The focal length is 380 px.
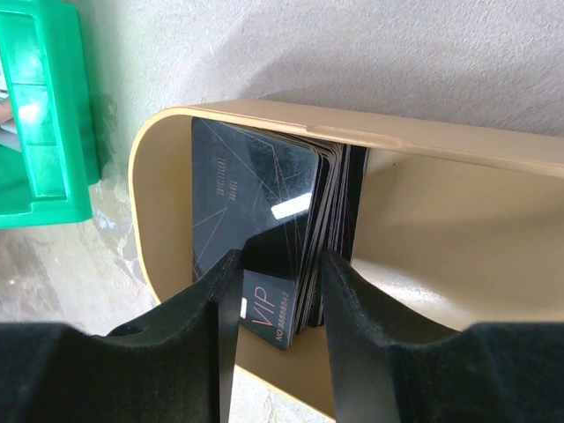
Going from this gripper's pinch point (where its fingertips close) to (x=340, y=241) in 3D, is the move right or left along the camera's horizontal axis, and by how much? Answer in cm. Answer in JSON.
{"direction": "right", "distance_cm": 2.2}

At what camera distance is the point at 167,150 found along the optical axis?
15.0 cm

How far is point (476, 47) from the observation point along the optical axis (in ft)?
0.365

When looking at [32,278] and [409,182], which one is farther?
[32,278]

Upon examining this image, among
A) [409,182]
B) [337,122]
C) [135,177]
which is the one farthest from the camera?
[135,177]

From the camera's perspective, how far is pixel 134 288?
0.269 meters

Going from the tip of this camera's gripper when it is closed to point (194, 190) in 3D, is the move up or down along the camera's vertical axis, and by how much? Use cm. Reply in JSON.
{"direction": "up", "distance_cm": 2.6}

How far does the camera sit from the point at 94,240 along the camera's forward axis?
279mm

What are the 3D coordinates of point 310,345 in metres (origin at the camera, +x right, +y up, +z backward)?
(0.012, -0.056, -0.159)

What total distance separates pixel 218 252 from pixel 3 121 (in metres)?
0.205

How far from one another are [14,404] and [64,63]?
0.196m

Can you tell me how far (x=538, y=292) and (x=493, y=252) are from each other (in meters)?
0.018

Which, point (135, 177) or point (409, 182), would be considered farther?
point (135, 177)

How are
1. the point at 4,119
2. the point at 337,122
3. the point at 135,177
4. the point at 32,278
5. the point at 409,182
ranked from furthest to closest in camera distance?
1. the point at 32,278
2. the point at 4,119
3. the point at 135,177
4. the point at 409,182
5. the point at 337,122

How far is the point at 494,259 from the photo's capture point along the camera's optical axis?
12.2cm

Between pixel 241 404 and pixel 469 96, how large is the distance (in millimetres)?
217

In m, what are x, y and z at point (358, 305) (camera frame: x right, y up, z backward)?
(0.018, -0.022, -0.090)

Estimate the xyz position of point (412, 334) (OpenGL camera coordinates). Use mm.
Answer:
(24, -23, -70)

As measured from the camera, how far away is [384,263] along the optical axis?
0.476 ft

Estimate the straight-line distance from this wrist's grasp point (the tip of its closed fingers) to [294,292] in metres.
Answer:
0.015

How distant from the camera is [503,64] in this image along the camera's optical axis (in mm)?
109

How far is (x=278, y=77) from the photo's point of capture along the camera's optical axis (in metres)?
0.151

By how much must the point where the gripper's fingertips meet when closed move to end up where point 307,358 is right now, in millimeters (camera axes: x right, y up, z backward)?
(10, -42, -4)

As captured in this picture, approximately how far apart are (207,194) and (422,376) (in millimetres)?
117

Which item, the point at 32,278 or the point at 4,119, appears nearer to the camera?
the point at 4,119

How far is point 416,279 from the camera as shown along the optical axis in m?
0.140

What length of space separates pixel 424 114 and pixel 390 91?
1.4cm
